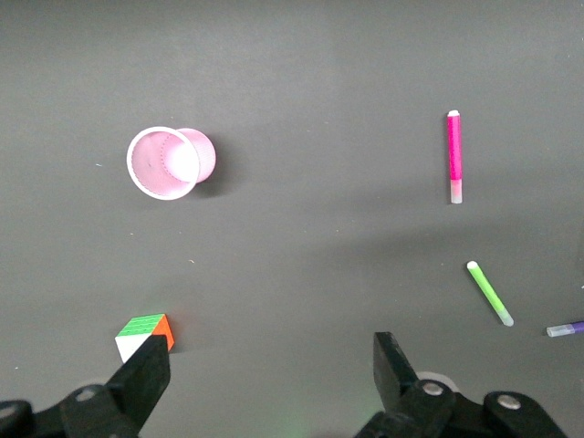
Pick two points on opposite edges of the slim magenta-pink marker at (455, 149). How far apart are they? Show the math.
Real span: about 13.2 cm
Endpoints: (453, 110), (458, 202)
Span in the image = sqrt((458 - 453)^2 + (202 - 110)^2) = 92 px
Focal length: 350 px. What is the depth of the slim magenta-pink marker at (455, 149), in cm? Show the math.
Depth = focal length * real span / span in the image = 350 * 13.2 / 92 = 50.2 cm
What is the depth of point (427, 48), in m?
0.468
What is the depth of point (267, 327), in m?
0.601
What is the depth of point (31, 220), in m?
0.562
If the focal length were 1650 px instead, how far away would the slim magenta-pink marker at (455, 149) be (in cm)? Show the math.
Depth = focal length * real span / span in the image = 1650 * 13.2 / 92 = 236.7 cm
